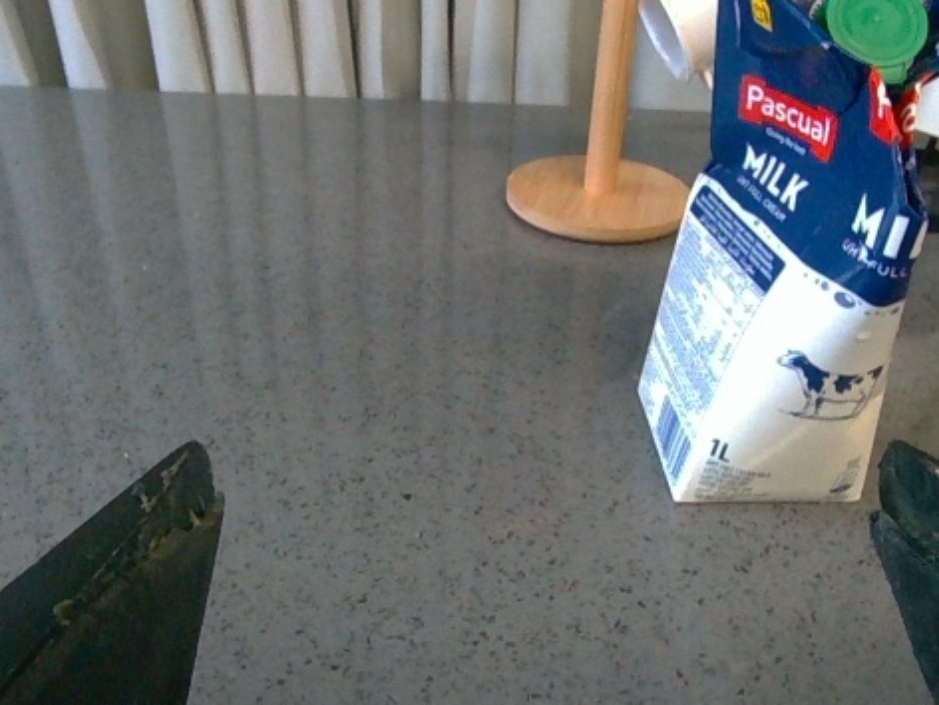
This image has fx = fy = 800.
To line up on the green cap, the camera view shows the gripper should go up.
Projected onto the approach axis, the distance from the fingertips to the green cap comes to 155 millimeters.
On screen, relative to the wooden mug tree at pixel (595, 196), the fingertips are lower.
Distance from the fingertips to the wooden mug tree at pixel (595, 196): 447 millimeters.
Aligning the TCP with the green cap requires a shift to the right.
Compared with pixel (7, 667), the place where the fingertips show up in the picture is higher.
